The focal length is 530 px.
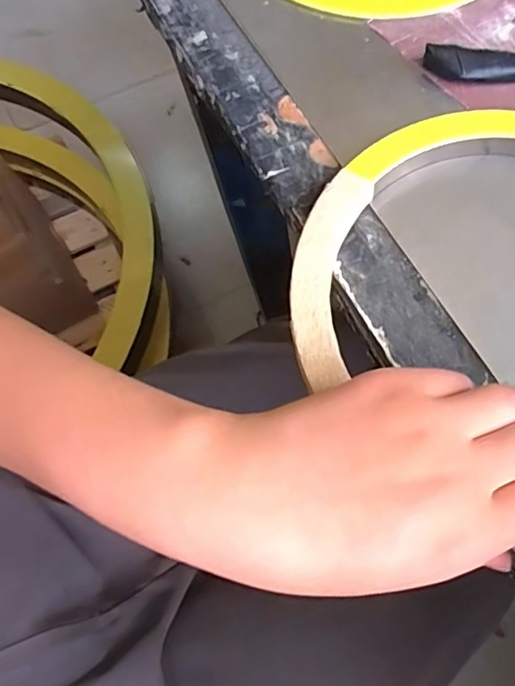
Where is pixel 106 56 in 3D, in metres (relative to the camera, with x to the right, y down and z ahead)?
(-0.321, -0.650, 1.267)

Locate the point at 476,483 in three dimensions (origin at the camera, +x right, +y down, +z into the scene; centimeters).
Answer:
(7.7, 4.8, 17.4)

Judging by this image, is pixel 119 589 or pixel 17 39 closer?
pixel 119 589

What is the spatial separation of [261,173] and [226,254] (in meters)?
0.869

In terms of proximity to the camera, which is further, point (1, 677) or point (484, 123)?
point (1, 677)

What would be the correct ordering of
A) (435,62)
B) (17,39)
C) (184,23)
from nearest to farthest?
1. (435,62)
2. (184,23)
3. (17,39)

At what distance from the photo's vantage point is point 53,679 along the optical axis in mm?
334

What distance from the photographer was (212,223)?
1160 mm

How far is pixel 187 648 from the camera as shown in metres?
0.395

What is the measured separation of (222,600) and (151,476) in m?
0.276

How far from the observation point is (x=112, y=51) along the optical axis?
4.118 ft

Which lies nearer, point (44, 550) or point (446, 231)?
point (446, 231)

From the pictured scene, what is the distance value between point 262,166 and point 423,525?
8.44 inches

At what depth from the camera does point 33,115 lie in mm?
1171

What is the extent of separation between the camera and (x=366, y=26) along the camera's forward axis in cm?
32.9

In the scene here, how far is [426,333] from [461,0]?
24.0 cm

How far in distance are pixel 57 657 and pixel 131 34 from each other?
1.245 meters

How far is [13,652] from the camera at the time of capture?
0.334 m

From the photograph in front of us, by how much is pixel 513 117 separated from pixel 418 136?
5.6 cm

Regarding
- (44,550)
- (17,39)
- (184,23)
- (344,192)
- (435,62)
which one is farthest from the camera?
(17,39)

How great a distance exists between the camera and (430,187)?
0.297 m

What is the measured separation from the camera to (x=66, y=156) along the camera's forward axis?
3.357 ft

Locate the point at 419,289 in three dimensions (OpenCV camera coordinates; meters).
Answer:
(0.088, -0.028, 0.267)
